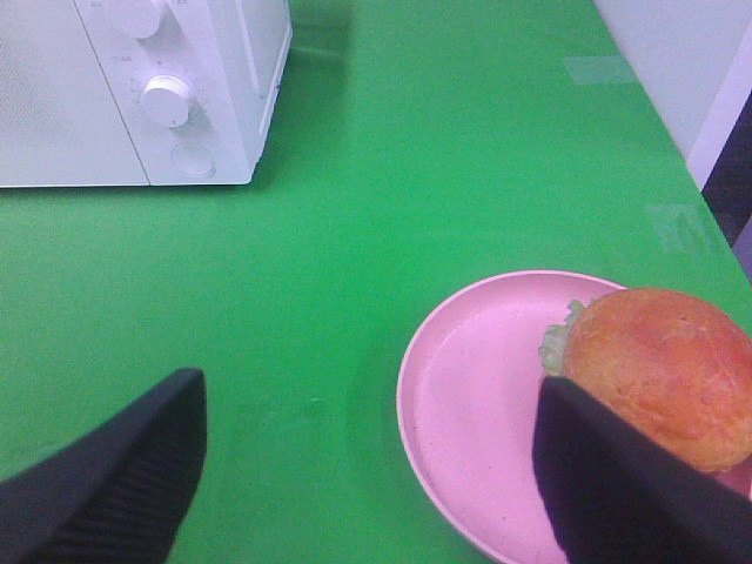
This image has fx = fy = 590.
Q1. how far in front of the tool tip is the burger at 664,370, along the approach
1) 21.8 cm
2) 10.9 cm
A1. 2)

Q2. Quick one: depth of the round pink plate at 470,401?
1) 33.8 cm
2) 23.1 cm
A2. 1)

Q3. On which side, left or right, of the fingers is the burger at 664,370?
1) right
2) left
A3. 1)

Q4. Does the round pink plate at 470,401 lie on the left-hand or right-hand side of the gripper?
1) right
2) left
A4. 1)

